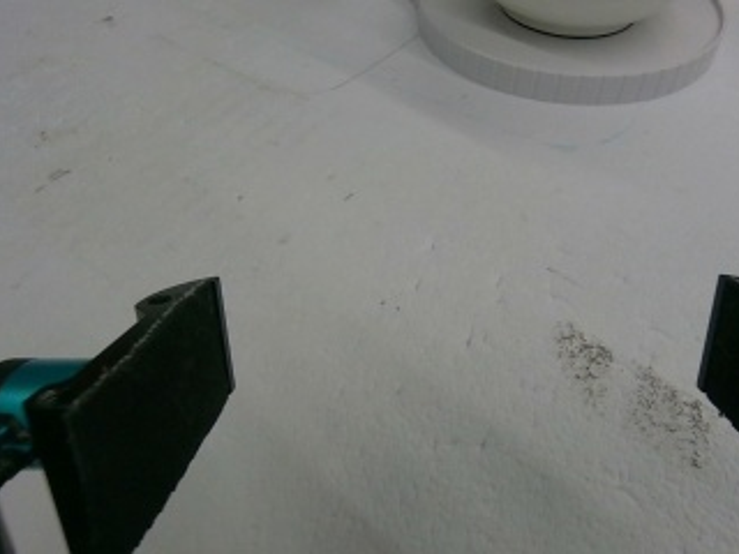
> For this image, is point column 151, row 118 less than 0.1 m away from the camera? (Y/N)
N
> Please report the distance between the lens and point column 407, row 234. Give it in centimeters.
18.9 cm
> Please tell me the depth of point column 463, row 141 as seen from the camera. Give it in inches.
8.7 in
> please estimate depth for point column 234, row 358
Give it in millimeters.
160 mm
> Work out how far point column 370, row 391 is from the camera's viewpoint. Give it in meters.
0.151 m
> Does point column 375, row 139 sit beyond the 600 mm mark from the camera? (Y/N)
N
